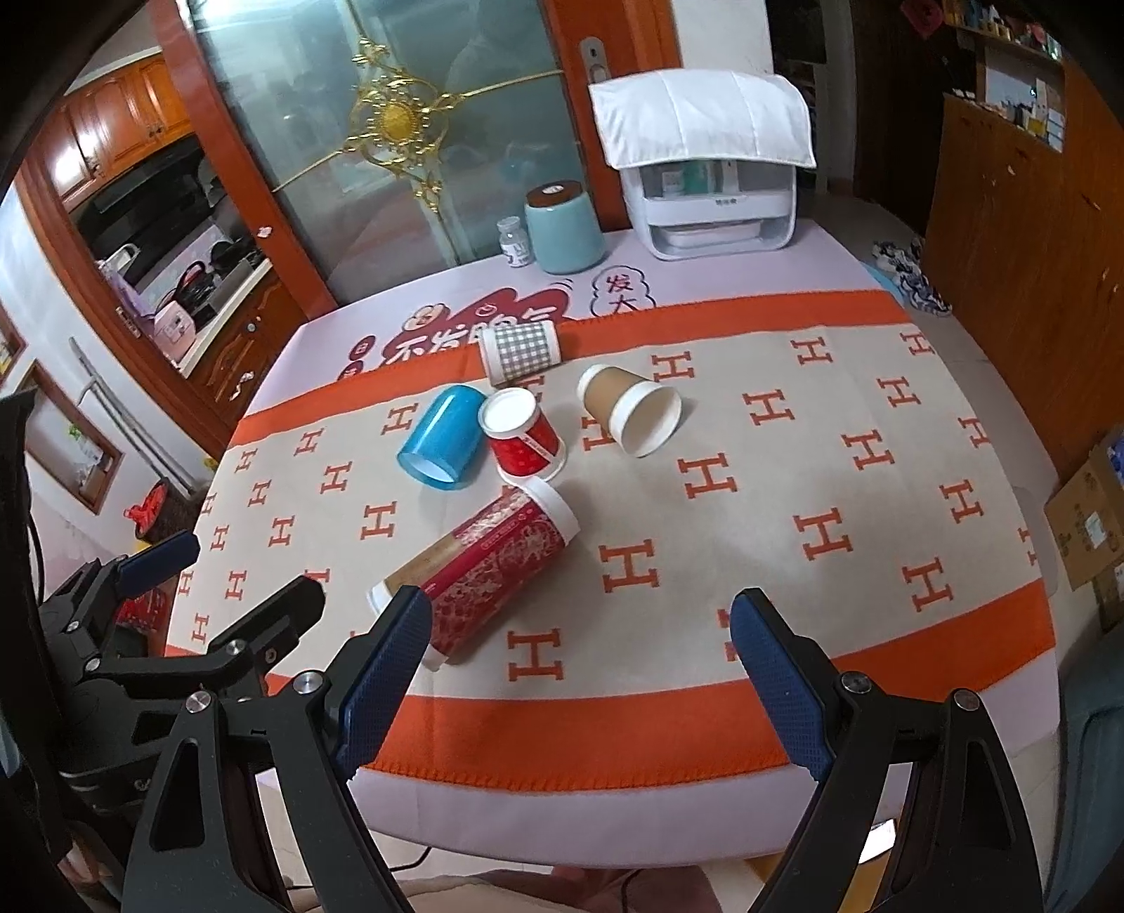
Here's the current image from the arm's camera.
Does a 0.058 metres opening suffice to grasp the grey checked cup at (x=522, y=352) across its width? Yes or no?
no

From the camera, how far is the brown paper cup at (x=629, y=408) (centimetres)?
37 centimetres

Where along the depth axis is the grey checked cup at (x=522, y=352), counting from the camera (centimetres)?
48 centimetres

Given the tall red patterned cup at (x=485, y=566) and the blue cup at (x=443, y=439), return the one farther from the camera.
the blue cup

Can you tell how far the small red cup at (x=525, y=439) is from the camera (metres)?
0.39 metres

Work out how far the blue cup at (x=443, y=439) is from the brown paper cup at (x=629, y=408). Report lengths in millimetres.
189 millimetres

